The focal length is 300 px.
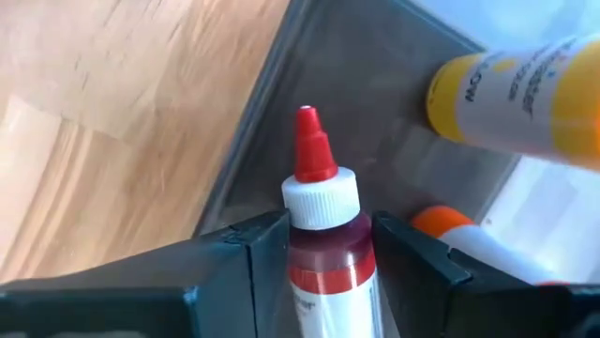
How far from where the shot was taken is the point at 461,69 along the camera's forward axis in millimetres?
114

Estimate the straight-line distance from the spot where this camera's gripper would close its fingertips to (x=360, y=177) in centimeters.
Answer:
3.4

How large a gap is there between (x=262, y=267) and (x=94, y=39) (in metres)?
0.100

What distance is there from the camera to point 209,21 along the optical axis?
0.110m

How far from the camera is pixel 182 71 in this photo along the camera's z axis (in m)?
0.113

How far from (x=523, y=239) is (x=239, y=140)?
0.157 m

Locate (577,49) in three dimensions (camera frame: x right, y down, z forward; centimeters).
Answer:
(6.8, -3.0, 7.6)

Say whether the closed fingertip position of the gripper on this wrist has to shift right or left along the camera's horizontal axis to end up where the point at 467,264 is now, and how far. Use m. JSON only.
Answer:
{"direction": "right", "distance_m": 0.025}

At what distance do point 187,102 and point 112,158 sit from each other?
0.121 ft

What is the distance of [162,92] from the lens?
0.114 metres

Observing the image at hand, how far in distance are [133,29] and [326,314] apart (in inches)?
4.67

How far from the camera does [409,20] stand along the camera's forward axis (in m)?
0.121

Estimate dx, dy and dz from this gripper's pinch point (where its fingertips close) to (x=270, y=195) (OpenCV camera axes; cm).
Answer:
(-2.6, -0.7, 2.4)

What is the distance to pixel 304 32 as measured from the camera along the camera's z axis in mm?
116

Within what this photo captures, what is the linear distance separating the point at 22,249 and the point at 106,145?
5.7 cm

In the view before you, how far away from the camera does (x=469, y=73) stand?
0.108 m

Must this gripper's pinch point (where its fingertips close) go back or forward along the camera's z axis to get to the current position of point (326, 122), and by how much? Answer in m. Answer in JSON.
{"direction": "forward", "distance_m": 0.018}

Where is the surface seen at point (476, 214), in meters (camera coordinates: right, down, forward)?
(0.086, 0.023, 0.153)

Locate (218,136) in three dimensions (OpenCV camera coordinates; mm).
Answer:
(-35, -13, 122)

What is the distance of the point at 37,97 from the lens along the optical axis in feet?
0.355

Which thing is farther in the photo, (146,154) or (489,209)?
(489,209)

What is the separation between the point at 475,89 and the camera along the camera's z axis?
4.03 inches

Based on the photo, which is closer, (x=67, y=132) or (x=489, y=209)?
(x=67, y=132)

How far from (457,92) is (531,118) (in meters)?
0.033
